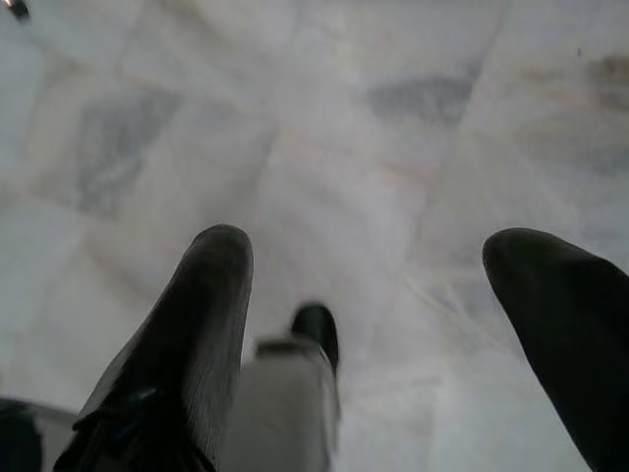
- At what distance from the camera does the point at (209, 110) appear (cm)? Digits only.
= 66.6
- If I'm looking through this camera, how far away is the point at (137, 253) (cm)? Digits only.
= 64.6
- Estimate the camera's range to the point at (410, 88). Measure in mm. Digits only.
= 653
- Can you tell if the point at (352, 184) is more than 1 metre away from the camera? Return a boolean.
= False
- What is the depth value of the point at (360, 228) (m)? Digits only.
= 0.630
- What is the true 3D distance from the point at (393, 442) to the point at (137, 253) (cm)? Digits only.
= 49.6
